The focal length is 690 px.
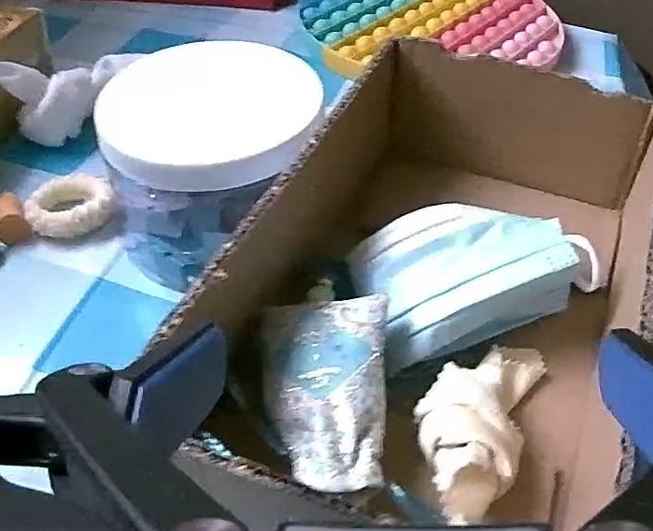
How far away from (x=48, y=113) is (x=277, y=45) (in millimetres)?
176

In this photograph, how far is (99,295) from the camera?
0.297 metres

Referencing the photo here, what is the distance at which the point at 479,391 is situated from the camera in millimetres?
229

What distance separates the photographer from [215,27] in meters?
0.483

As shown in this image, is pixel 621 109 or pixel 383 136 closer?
pixel 621 109

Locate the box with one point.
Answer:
(635, 189)

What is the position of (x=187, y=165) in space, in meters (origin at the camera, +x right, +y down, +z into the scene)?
(-0.052, -0.036, 0.252)

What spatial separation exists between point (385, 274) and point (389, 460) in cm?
7.3

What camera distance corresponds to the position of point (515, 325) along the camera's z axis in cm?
25.9

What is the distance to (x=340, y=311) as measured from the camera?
24.2 cm

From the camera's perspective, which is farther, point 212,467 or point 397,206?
point 397,206

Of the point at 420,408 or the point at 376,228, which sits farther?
the point at 376,228

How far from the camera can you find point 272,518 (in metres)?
0.176

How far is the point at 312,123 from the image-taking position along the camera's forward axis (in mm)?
271

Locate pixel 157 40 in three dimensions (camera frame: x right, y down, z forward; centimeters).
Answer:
(-12.3, -15.6, 46.7)

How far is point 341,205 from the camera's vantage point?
1.009 feet

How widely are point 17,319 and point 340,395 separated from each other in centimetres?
15.6

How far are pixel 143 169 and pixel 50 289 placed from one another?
0.276 ft
